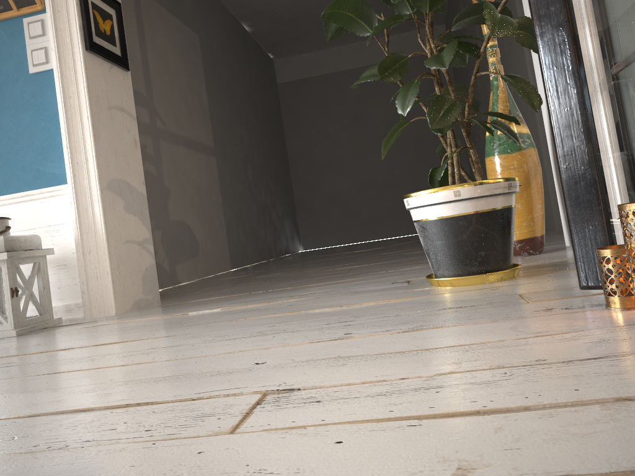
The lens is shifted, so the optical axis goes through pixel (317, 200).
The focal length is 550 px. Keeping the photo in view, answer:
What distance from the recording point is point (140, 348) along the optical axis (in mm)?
1371

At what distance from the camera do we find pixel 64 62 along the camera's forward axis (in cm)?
242

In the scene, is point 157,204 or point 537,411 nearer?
point 537,411

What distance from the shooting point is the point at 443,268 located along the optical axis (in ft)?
5.43

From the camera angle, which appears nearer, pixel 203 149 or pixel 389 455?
pixel 389 455

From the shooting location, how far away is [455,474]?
1.50 feet

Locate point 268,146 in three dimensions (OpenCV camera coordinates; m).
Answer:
(-0.65, -0.72, 7.35)

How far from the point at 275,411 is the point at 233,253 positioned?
4.65m

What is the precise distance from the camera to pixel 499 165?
7.27ft

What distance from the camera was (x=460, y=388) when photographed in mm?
672

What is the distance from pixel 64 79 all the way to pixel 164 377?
187 cm

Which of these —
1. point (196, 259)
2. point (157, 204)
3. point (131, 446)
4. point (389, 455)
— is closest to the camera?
point (389, 455)

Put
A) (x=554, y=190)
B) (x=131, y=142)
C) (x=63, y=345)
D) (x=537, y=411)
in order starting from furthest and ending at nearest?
1. (x=554, y=190)
2. (x=131, y=142)
3. (x=63, y=345)
4. (x=537, y=411)

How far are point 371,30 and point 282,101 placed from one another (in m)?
6.78

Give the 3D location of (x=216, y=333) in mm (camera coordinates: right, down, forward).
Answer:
(-260, 343, 1413)

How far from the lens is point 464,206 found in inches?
62.1

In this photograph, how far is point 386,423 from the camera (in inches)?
23.4

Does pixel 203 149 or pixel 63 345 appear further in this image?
pixel 203 149

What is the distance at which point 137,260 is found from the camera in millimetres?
2606

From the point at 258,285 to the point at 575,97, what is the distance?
1.99 meters

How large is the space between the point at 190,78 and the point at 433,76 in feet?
11.7

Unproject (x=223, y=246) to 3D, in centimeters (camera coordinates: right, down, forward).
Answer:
(-86, 43, 504)

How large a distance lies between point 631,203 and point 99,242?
6.81 feet
